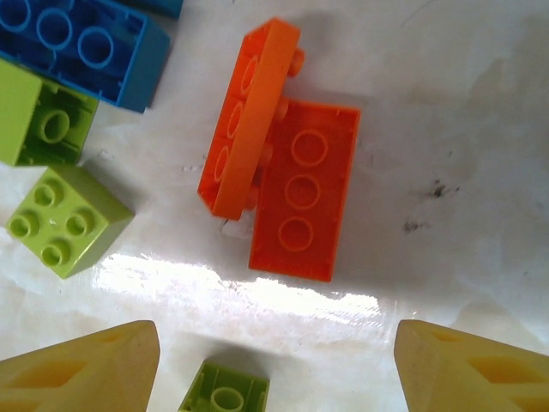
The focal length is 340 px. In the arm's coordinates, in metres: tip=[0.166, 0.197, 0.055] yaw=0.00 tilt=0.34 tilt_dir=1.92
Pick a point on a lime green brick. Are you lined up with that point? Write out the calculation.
Lime green brick: pixel (220, 390)
Going straight down, the gripper lands at: (289, 279)
Gap right in the image ≈ -0.027 m
Gap up in the image ≈ -0.044 m
Image right, in the arm's axes = (cos(yaw), sin(yaw)) = (cos(0.00), sin(0.00)) = (1.000, 0.000)
Image up, in the arm's axes = (-sin(yaw), cos(yaw)) = (0.000, 1.000)
Move = gap right × image right + gap up × image up = -0.027 × (1.000, 0.000) + (-0.044) × (0.000, 1.000) = (-0.027, -0.044) m
New position = tip + move = (0.166, 0.197) + (-0.027, -0.044) = (0.139, 0.153) m
Distance to move = √((-0.027)² + (-0.044)²) = 0.052 m
Lined up (within 0.02 m)? 0.052 ≥ 0.02, so no
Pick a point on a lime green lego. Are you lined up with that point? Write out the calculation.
Lime green lego: pixel (69, 219)
Going straight down, the gripper lands at: (289, 279)
Gap right in the image ≈ -0.079 m
Gap up in the image ≈ 0.028 m
Image right, in the arm's axes = (cos(yaw), sin(yaw)) = (cos(0.00), sin(0.00)) = (1.000, 0.000)
Image up, in the arm's axes = (-sin(yaw), cos(yaw)) = (0.000, 1.000)
Move = gap right × image right + gap up × image up = -0.079 × (1.000, 0.000) + 0.028 × (0.000, 1.000) = (-0.079, 0.028) m
New position = tip + move = (0.166, 0.197) + (-0.079, 0.028) = (0.087, 0.225) m
Distance to move = √((-0.079)² + 0.028²) = 0.084 m
Lined up (within 0.02 m)? 0.084 ≥ 0.02, so no
